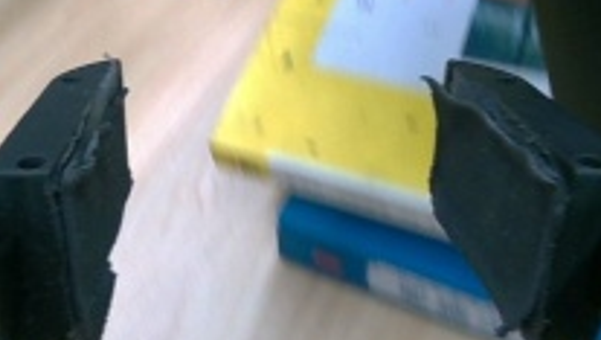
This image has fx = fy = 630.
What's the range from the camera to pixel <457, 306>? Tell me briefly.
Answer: I'd estimate 21.5 centimeters.
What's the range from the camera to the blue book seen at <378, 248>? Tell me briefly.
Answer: I'd estimate 21.5 centimeters.
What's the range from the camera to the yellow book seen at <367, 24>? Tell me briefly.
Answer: I'd estimate 22.0 centimeters.
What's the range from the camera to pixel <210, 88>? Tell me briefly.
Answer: I'd estimate 29.8 centimeters.
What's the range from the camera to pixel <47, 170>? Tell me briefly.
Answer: I'd estimate 7.3 centimeters.
